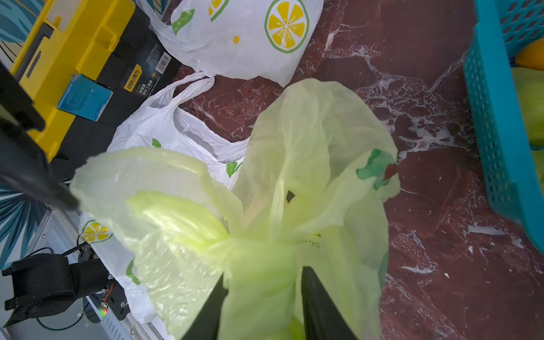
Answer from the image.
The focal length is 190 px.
Operator: teleop check: sideways distance from claw to the teal basket at column 490, row 89?
Robot: 19.3 centimetres right
Operator: Give the along-axis distance from the fingertip plane to the teal basket at column 490, row 89.
Robot: Roughly 11.6 centimetres
